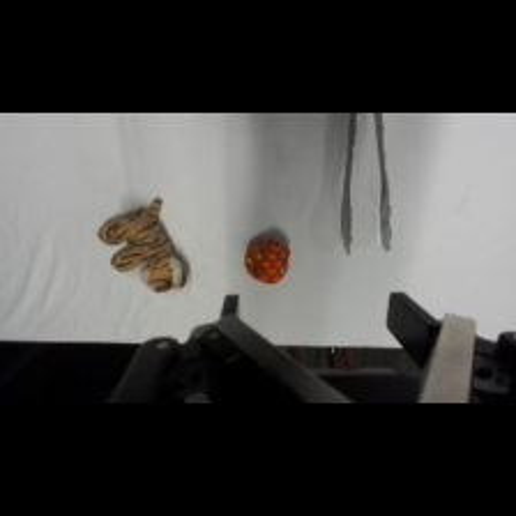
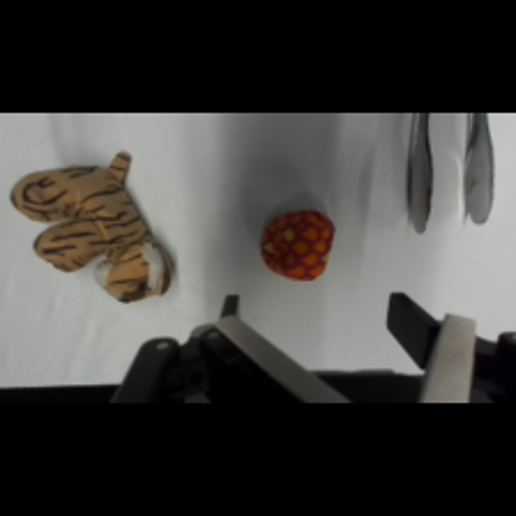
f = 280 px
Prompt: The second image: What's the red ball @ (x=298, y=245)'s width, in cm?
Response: 6.3

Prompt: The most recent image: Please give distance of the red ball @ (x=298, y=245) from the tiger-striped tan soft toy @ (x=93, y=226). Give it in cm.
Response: 16.6

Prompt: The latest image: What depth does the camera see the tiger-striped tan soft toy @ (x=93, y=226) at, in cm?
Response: 21.9

